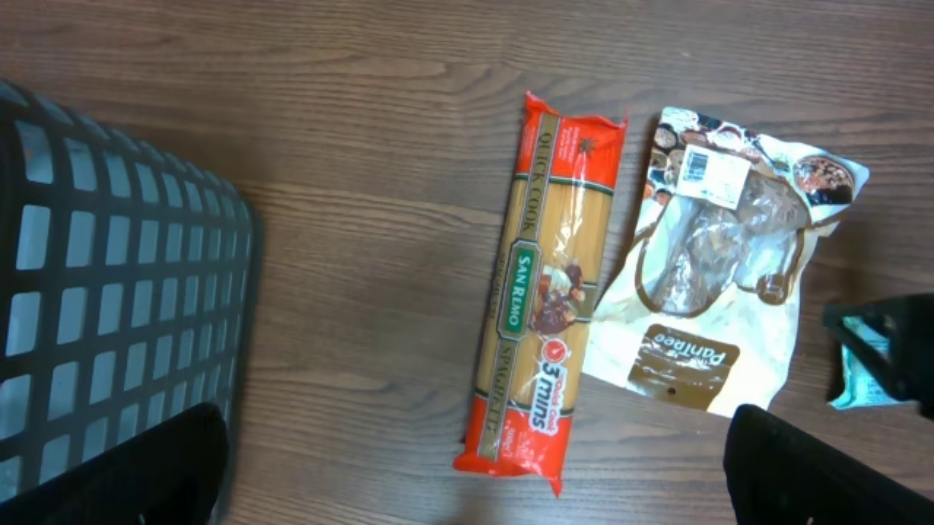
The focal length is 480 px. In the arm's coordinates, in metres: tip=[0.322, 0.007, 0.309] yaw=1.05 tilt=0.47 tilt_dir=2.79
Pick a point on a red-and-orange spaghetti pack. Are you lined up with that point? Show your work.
Red-and-orange spaghetti pack: at (543, 296)
Where the gripper would land: (498, 307)
Gap right in the image ≈ 0.035 m
Gap up in the image ≈ 0.010 m
Image right, in the arm's axes = (cos(yaw), sin(yaw)) = (cos(1.05), sin(1.05)) = (0.498, 0.867)
Image up, in the arm's axes = (-sin(yaw), cos(yaw)) = (-0.867, 0.498)
Move = gap right × image right + gap up × image up = 0.035 × (0.498, 0.867) + 0.010 × (-0.867, 0.498) = (0.009, 0.035) m
New position = tip + move = (0.322, 0.007) + (0.009, 0.035) = (0.331, 0.042) m
Length of the move = √(0.009² + 0.035²) = 0.036 m
Lined up (within 0.02 m)? 0.036 ≥ 0.02, so no
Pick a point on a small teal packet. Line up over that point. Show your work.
Small teal packet: at (864, 394)
Where the gripper would land: (498, 307)
Gap right in the image ≈ 0.290 m
Gap up in the image ≈ -0.065 m
Image right, in the arm's axes = (cos(yaw), sin(yaw)) = (cos(1.05), sin(1.05)) = (0.498, 0.867)
Image up, in the arm's axes = (-sin(yaw), cos(yaw)) = (-0.867, 0.498)
Move = gap right × image right + gap up × image up = 0.290 × (0.498, 0.867) + (-0.065) × (-0.867, 0.498) = (0.201, 0.219) m
New position = tip + move = (0.322, 0.007) + (0.201, 0.219) = (0.523, 0.226) m
Length of the move = √(0.201² + 0.219²) = 0.297 m
Lined up before the move (within 0.02 m)? 0.297 ≥ 0.02, so no
